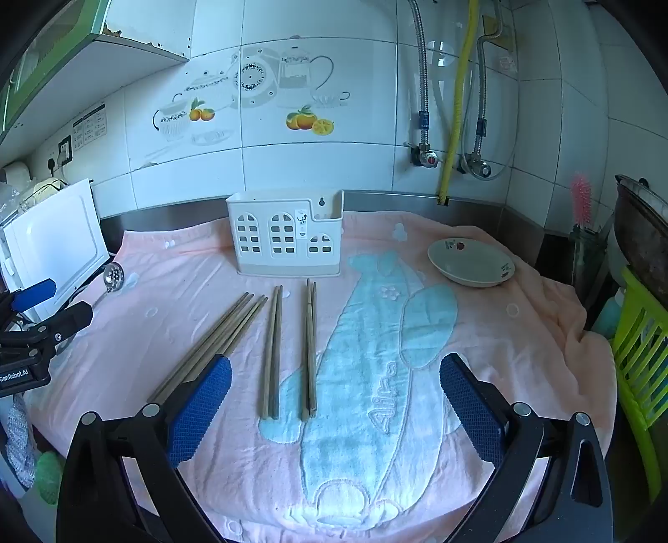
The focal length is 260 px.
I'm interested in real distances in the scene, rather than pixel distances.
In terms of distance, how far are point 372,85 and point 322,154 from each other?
0.193 m

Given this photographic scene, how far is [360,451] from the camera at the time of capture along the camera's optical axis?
0.203m

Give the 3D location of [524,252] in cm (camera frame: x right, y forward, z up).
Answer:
(44.2, 47.1, 7.4)

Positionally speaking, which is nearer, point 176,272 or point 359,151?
point 176,272

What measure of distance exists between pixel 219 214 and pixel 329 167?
26.8 cm

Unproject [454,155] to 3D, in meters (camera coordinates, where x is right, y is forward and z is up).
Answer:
(0.270, 0.475, 0.286)

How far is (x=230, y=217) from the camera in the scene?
40.1 centimetres

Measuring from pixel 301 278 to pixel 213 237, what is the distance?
24.1 cm

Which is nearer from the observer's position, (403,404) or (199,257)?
(403,404)

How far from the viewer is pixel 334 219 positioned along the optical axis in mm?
402

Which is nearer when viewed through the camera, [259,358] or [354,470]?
[354,470]

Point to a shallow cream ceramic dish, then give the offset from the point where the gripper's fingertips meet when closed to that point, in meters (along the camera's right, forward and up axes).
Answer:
(470, 263), offset (0.284, 0.352, 0.079)

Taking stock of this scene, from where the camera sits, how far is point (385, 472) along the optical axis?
184 millimetres

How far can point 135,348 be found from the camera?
290 mm

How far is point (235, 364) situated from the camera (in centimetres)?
28.8

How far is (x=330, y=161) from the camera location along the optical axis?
1.663 ft

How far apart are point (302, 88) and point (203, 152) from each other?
0.258 metres

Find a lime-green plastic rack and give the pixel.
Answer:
[639,359]

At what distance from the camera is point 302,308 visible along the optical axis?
38.3 cm
